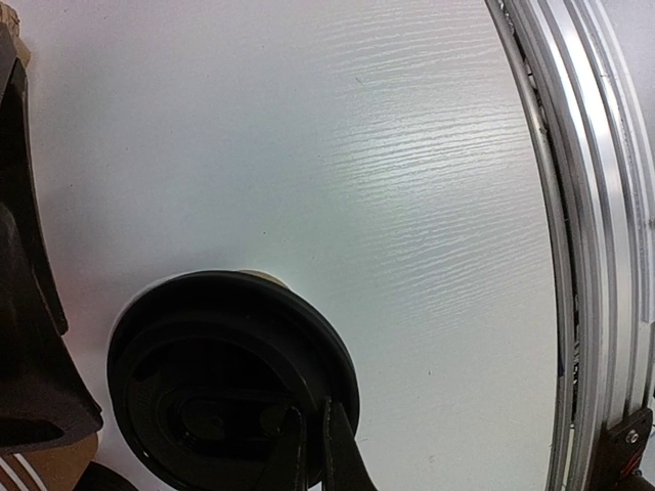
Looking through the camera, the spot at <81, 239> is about 7.9 in away.
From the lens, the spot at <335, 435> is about 2.9 in away.
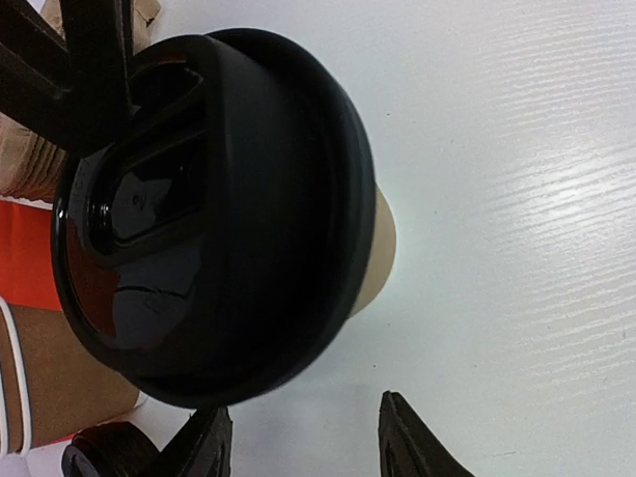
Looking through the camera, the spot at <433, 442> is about 2.6 in away.
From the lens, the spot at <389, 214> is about 5.7 in away.
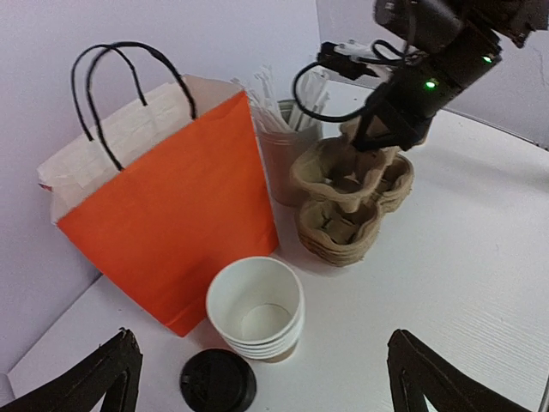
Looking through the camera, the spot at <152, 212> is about 9.8 in away.
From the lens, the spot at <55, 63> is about 12.1 in away.
